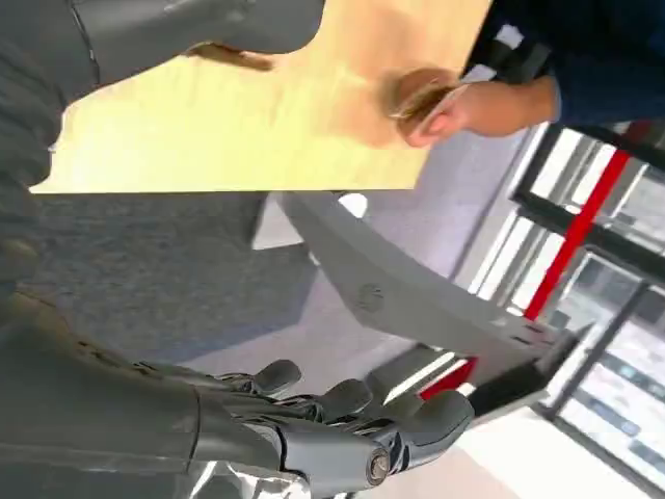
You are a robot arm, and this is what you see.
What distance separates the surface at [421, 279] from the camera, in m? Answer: 1.28
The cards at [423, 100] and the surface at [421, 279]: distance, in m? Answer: 0.83
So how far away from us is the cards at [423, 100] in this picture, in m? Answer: 0.51
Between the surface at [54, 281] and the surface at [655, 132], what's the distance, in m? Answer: 1.43
